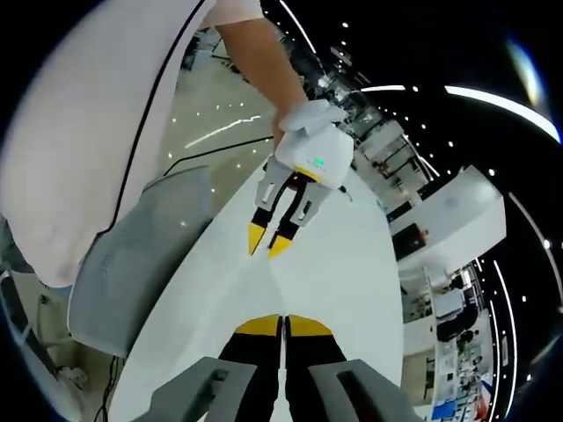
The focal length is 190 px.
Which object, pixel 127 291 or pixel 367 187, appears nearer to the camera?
pixel 127 291

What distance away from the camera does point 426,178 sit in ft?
14.311

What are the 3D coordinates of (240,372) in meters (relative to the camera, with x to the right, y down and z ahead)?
(-0.015, 0.052, 0.050)

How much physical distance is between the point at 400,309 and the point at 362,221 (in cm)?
64.7

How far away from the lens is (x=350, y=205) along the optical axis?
1.142m

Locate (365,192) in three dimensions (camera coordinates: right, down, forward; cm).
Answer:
(75.8, -31.8, 155.9)

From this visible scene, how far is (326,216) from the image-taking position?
87.3cm

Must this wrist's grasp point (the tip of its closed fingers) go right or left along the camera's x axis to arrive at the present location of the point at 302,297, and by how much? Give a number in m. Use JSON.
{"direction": "right", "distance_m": 0.049}

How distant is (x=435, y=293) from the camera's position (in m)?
1.788

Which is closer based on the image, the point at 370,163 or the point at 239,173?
the point at 239,173

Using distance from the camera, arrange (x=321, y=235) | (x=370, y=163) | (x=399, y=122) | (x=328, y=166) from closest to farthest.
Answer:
1. (x=328, y=166)
2. (x=321, y=235)
3. (x=399, y=122)
4. (x=370, y=163)

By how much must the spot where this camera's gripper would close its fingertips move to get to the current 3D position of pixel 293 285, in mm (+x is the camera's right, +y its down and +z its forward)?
(22, 121, 415)

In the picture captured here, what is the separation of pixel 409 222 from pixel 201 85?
15.298 feet

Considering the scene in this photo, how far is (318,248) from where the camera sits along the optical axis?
70.9cm

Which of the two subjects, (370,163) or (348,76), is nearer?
(348,76)

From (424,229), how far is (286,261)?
2803 millimetres

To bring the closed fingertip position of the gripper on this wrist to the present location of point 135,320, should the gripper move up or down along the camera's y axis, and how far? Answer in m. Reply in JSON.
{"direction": "down", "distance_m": 0.128}

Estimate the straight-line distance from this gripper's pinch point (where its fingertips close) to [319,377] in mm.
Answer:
78

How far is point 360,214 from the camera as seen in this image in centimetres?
118.2

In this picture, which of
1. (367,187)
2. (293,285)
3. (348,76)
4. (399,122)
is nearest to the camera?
(293,285)

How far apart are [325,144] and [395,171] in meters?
6.345

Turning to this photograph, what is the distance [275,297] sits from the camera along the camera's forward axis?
0.484 meters

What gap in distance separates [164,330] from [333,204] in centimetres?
94.6

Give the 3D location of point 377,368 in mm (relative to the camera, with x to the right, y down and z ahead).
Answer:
(418, 622, 555)

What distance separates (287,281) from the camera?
53.6 cm

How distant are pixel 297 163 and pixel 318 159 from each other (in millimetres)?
18

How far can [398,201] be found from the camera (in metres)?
4.747
